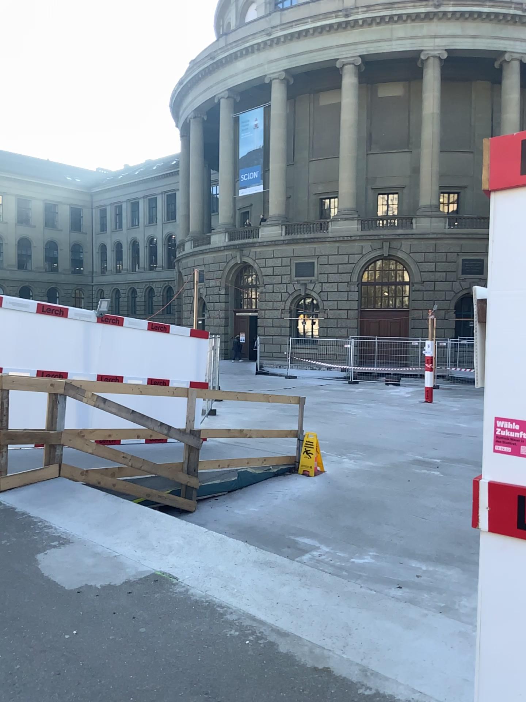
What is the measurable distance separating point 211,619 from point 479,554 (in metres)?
1.75

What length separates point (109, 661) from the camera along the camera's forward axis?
2.65 meters

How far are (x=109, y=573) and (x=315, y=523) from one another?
1.52 m

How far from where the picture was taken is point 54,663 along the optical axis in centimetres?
263

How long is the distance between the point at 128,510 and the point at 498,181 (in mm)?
3908

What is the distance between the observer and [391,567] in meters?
3.56

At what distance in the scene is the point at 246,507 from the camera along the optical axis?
15.4 feet

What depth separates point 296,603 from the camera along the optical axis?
3.16 meters

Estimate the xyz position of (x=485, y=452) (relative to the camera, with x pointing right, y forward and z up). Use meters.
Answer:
(0.65, 1.68, -0.32)

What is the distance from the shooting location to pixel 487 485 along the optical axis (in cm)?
167

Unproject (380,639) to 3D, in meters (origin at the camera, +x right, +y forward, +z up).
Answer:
(0.58, 2.81, -1.43)

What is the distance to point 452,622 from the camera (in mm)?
2959

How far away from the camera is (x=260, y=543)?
157 inches

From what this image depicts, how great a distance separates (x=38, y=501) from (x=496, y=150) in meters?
4.40

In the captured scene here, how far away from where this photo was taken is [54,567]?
11.9 ft

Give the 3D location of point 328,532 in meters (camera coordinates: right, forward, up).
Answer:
(0.48, 4.13, -1.34)
